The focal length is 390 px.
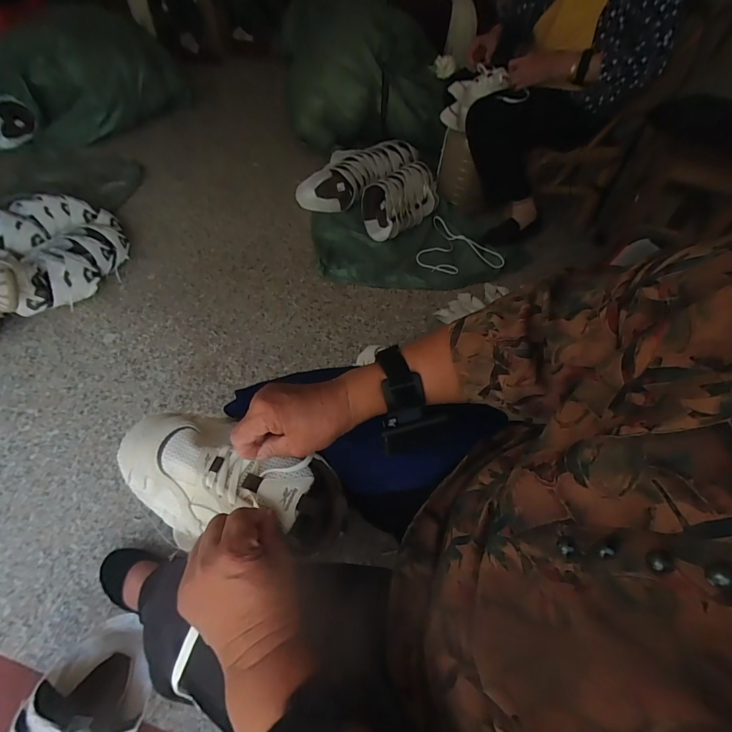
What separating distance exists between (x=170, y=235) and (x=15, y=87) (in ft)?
4.054

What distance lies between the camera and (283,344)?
3.603ft

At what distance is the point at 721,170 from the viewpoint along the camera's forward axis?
111.3 centimetres

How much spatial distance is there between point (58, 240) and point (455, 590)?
1.406 m

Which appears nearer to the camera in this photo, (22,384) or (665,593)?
(665,593)

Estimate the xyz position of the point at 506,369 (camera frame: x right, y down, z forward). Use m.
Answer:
(0.118, 0.003, 0.328)

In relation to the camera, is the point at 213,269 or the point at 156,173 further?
the point at 156,173

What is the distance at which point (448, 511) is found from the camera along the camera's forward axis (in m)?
0.370

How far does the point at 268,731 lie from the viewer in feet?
0.793

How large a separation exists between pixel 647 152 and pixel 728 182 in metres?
0.230

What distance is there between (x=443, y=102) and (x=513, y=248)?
1.946 ft

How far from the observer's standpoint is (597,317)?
277 millimetres

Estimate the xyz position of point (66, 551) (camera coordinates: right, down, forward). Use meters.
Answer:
(-0.587, 0.363, 0.763)

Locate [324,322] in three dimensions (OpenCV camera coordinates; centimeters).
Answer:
(-12.3, -12.7, 114.1)

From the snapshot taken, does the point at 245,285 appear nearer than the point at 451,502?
No

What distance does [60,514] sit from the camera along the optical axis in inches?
31.64

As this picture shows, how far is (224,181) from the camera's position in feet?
5.645

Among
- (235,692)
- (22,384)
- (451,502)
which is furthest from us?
(22,384)

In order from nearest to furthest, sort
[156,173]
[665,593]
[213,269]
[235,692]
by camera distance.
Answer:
[665,593], [235,692], [213,269], [156,173]

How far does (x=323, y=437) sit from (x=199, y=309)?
0.970 metres

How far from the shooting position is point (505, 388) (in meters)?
0.337

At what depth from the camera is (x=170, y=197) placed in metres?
1.580

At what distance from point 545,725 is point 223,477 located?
0.309 metres
